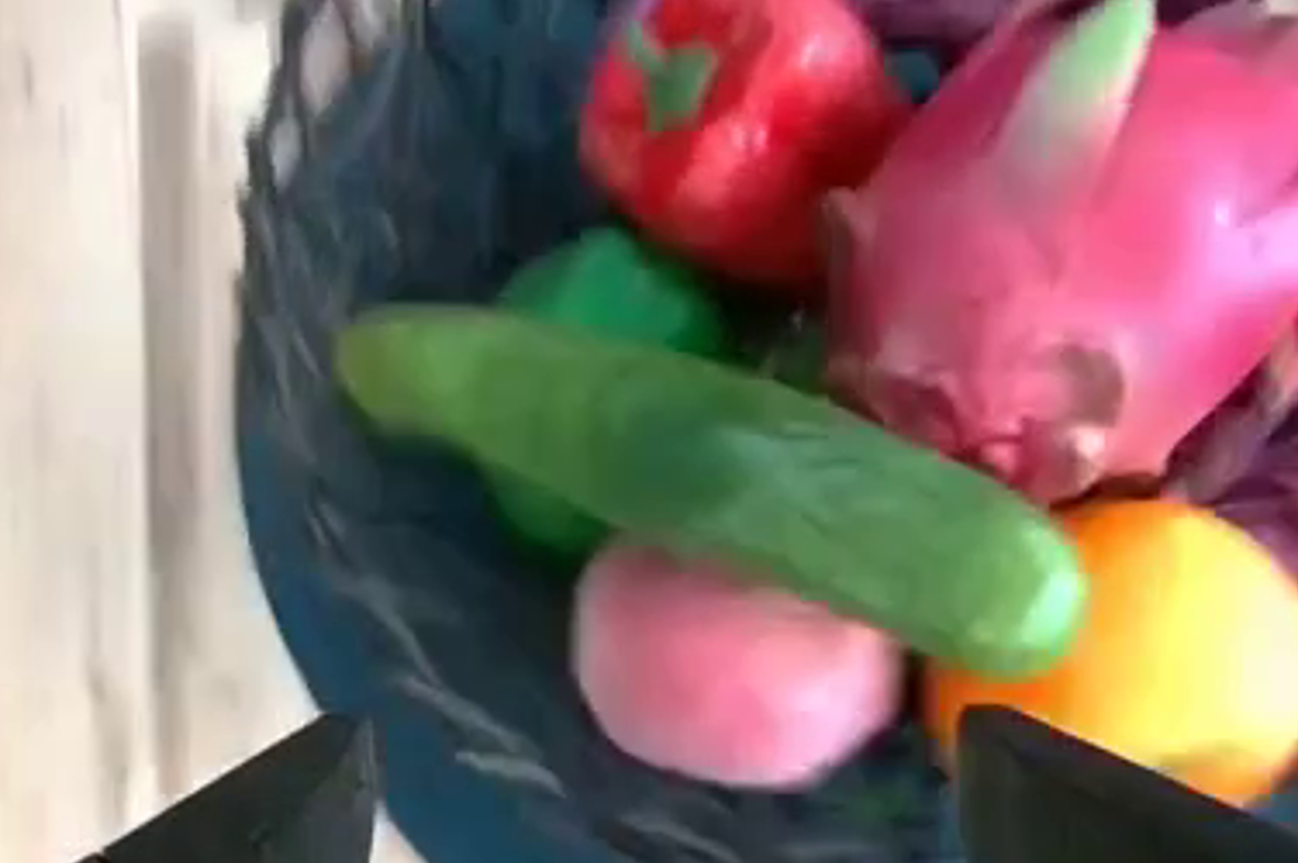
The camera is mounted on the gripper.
**Question:** Tell me how wide the cucumber seen at [726, 467] is. Report lengths in centimetres.
**Answer:** 3.5 cm.

**Question:** In terms of distance to the camera, which is greater: the red pepper or the cucumber seen at [726, 467]?
**Answer:** The red pepper.

**Question:** How long do you think the cucumber seen at [726, 467] is (centimetres)?
**Answer:** 15.7 cm.

**Question:** How far is the pink fruit seen at [740, 681] from me, looking through this camera (centimetres)?
**Answer:** 22.8 cm.

